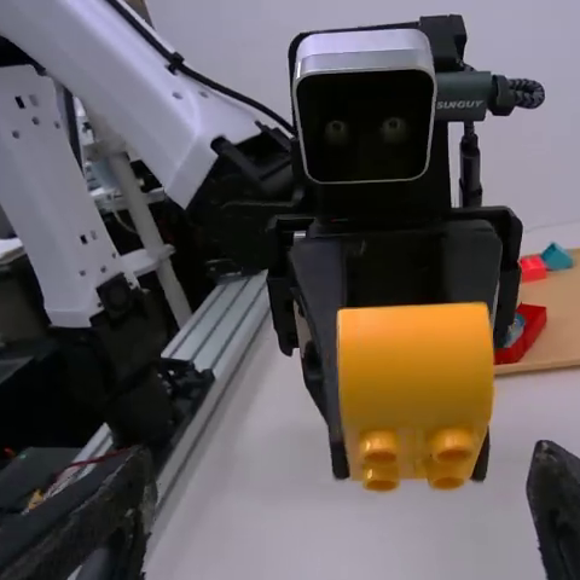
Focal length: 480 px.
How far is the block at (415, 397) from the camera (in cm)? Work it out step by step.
Actual size ≈ 3.1 cm
Opposite edges: (338, 401), (492, 394)
Size in the image = sqrt((492 - 338)^2 + (401 - 394)^2) = 154 px
Distance = focal length * actual size / size in the image = 480 * 3.1 / 154 = 9.7 cm
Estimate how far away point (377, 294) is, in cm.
18.4
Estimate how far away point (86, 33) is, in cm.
26.4
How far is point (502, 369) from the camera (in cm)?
49.8
